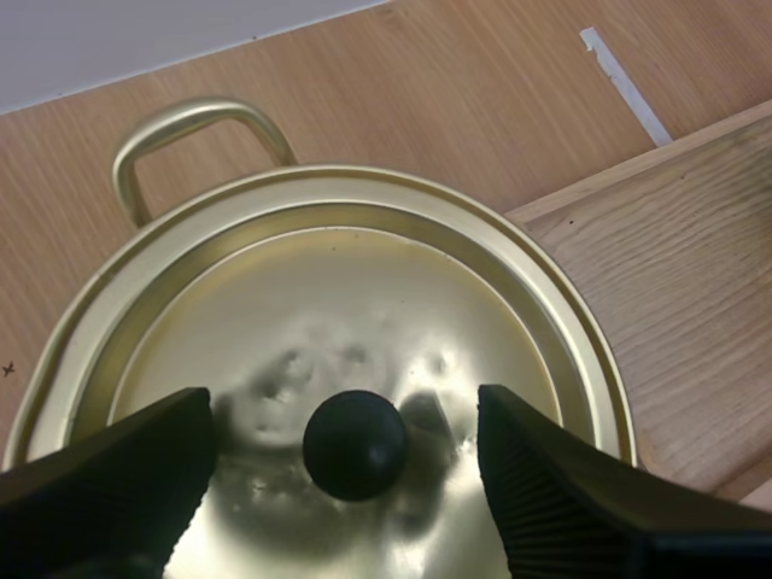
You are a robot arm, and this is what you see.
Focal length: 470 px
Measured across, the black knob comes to 2.5 cm.
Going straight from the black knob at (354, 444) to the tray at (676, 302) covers 19.7 cm.
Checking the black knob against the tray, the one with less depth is the black knob.
